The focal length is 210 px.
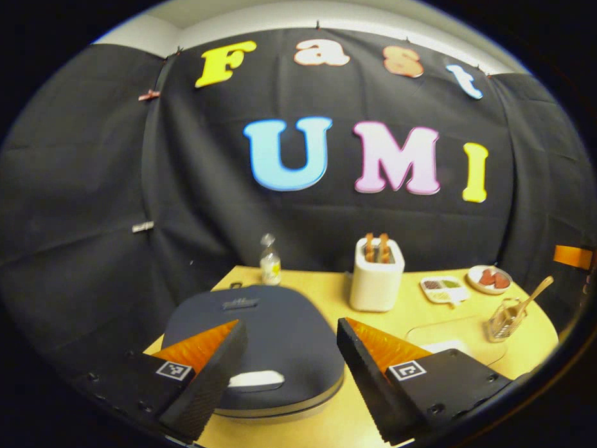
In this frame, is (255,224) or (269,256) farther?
(255,224)

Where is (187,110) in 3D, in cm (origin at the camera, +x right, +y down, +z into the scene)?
(-50.8, -60.4, 70.9)

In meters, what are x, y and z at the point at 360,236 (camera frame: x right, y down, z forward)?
(0.234, 0.051, 0.744)

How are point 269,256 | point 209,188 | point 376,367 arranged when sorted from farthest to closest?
point 209,188 > point 269,256 > point 376,367

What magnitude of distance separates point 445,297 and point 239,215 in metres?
0.815

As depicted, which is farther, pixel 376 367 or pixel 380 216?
pixel 380 216

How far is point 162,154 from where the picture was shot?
29.06 inches

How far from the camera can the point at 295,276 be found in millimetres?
726

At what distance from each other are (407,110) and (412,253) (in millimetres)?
648

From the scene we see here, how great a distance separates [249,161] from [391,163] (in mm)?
538

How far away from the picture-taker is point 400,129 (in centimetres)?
63.0

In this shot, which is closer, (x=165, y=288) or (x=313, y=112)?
(x=313, y=112)

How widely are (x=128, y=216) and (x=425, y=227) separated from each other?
1200 mm

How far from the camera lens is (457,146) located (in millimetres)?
603

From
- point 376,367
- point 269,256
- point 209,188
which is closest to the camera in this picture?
point 376,367

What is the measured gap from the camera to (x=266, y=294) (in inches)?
12.30

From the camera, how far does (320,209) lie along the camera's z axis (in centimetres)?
74.8

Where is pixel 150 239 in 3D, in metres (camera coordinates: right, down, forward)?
(-0.662, 0.074, 0.746)

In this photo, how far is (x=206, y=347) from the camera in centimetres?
9.0

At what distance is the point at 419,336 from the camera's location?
354 millimetres

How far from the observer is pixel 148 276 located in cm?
70.6

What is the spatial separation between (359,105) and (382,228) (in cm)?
54.3

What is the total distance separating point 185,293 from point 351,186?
0.899 meters
